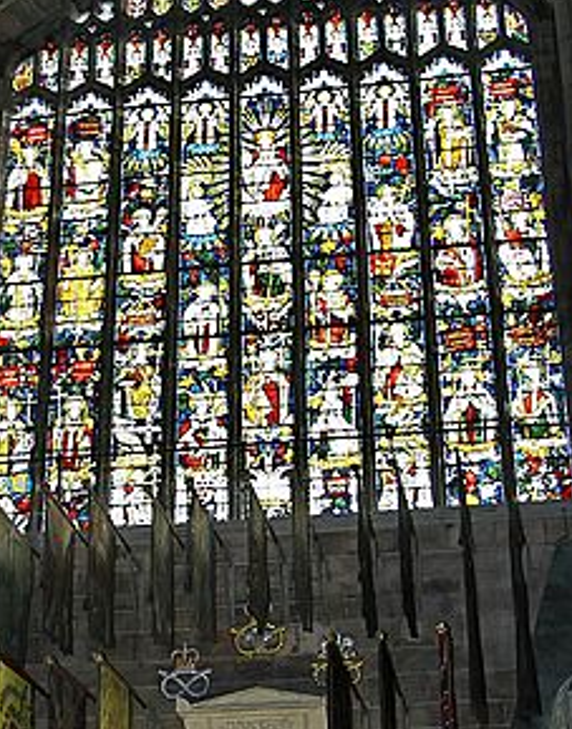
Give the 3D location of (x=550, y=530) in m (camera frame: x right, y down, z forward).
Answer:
(2.36, 1.48, 13.86)

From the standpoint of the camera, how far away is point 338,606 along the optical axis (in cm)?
1383

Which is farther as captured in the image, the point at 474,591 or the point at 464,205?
the point at 464,205

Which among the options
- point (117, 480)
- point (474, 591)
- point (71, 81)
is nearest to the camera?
point (474, 591)

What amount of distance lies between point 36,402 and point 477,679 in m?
6.78

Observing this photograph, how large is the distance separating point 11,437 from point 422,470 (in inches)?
175

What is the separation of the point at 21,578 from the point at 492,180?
7.33 metres

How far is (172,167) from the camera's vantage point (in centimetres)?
1799

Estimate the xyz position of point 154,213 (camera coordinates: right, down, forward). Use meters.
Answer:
(-1.49, -1.71, 17.75)

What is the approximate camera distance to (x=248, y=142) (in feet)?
59.3

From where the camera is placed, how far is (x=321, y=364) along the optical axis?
16.4 meters

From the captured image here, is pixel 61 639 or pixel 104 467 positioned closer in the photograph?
pixel 61 639

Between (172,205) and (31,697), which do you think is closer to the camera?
(31,697)

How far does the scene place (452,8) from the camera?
18.7 metres

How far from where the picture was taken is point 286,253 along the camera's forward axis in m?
17.2

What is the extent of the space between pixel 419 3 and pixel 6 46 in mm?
5143

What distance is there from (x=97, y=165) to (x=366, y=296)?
387 centimetres

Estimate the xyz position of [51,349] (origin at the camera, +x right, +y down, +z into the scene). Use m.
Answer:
(-2.58, -0.16, 17.15)

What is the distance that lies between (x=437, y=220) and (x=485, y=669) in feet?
18.8

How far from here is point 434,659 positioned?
13.4 m

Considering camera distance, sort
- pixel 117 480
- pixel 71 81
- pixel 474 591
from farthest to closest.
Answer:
pixel 71 81, pixel 117 480, pixel 474 591

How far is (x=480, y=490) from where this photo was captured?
1529 centimetres

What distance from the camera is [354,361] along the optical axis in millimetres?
16324
